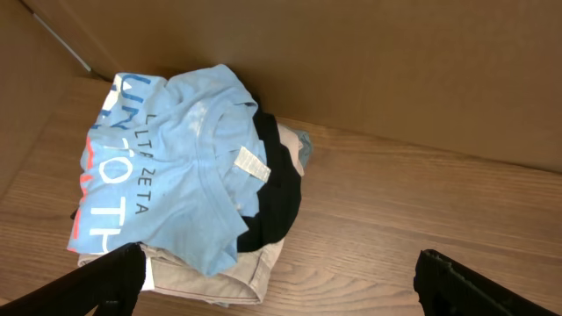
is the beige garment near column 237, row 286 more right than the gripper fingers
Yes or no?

No.

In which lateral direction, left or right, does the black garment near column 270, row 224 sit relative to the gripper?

Left.

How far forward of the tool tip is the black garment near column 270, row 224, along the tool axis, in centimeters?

21cm.

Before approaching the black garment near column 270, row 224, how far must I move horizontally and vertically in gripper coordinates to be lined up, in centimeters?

Left: 1cm, then down: 16cm.

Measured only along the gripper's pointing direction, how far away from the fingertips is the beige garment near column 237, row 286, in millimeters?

189mm.

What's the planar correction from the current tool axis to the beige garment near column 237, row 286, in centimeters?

Left: 6cm, then down: 24cm.

